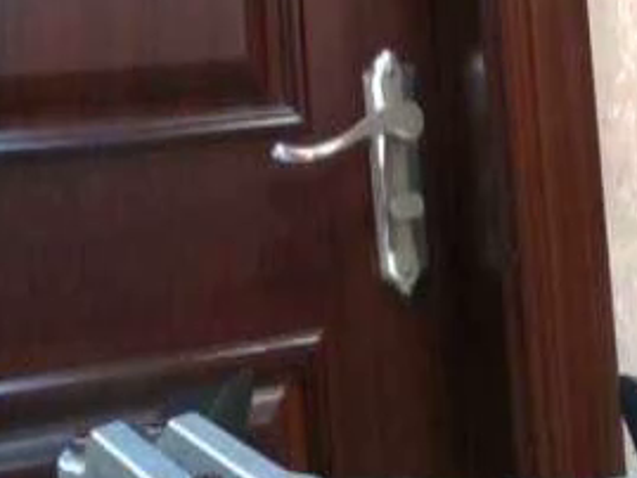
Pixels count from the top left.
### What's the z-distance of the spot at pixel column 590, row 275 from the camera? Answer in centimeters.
It's roughly 52.2 centimeters from the lens.

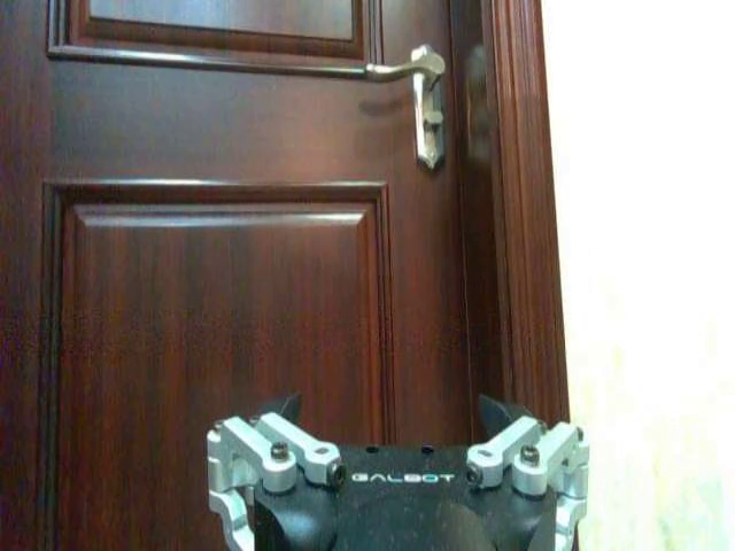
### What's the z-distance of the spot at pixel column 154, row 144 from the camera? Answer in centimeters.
It's roughly 48.6 centimeters from the lens.

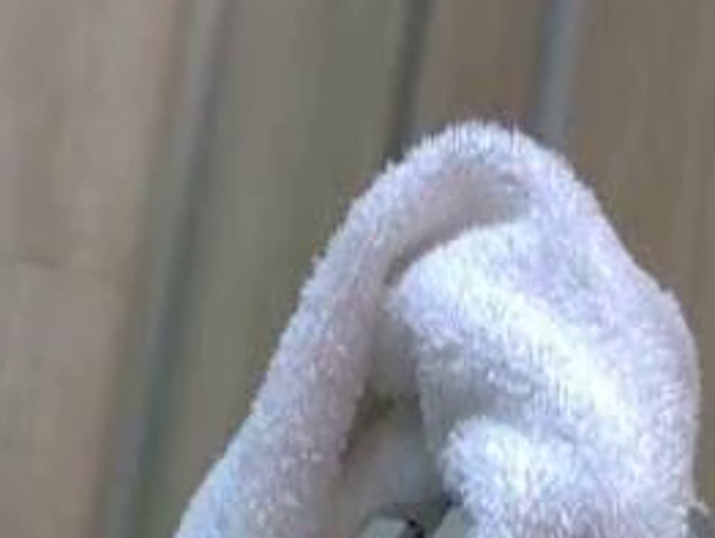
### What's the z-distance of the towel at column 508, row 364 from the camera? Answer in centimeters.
It's roughly 18.3 centimeters from the lens.

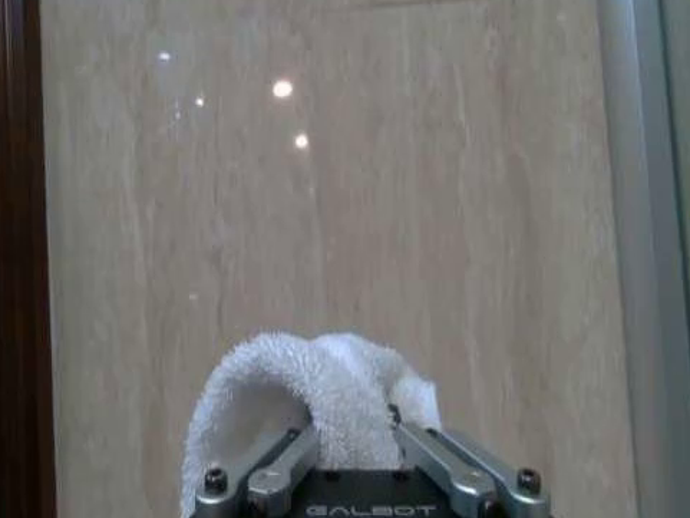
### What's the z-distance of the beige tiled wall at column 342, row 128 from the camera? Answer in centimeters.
It's roughly 40.6 centimeters from the lens.

